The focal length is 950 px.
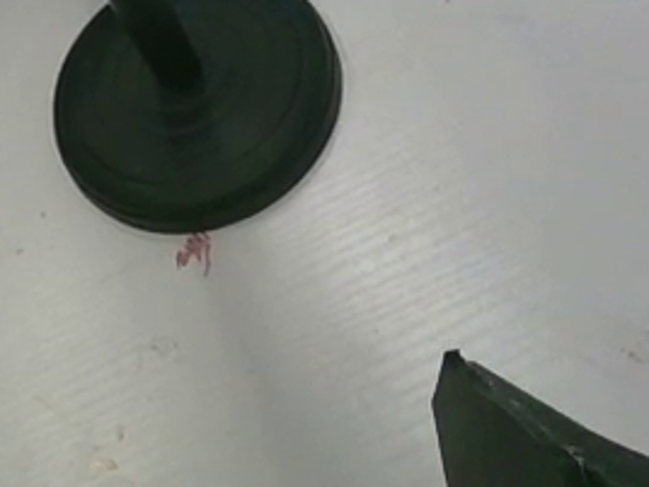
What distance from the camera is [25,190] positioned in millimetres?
357

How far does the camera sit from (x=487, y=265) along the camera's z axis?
315mm

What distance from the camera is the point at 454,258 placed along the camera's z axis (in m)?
0.318

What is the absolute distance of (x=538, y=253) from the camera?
1.029 ft

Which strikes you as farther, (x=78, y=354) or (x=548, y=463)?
(x=78, y=354)

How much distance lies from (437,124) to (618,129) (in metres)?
0.059

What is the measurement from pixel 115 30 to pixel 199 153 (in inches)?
2.64

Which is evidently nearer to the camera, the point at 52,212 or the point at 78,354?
the point at 78,354

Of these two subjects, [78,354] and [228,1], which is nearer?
[78,354]

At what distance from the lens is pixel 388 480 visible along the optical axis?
0.961ft

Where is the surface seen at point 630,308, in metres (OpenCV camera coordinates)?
(0.092, 0.020, 0.302)

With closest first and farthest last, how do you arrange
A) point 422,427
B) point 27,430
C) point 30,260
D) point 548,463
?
point 548,463
point 422,427
point 27,430
point 30,260

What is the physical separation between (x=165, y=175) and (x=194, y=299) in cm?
4.5

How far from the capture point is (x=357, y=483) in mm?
294

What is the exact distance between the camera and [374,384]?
1.002ft

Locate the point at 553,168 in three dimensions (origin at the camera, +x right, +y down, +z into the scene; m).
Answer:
(0.074, -0.024, 0.324)

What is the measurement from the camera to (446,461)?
5.89 inches

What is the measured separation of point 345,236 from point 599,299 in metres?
0.083

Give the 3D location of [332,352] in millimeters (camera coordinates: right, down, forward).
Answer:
(2, 36, 312)

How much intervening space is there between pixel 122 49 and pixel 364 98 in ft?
0.305

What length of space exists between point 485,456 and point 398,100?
229 millimetres

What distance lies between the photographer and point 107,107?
0.347m

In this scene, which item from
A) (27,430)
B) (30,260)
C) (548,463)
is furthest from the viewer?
(30,260)
